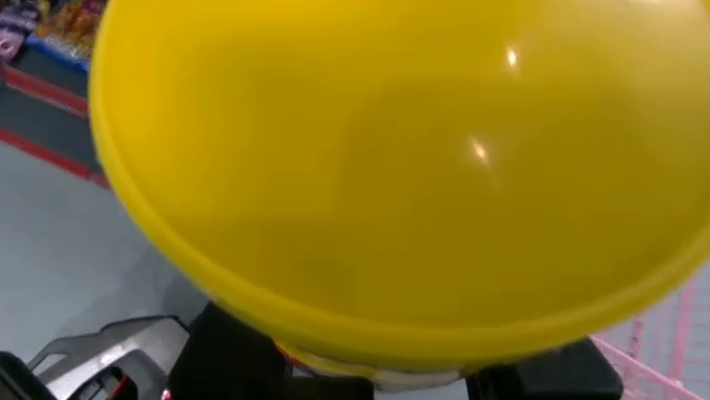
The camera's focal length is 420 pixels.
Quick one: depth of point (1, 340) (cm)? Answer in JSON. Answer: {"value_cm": 106.0}
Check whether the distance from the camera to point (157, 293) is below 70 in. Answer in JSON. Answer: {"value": true}
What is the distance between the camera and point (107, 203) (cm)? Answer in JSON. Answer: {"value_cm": 120.0}
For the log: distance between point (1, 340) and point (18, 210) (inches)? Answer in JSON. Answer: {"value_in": 14.2}
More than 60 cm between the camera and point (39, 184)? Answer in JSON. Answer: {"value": true}
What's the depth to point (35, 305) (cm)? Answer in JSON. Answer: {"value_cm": 109.3}
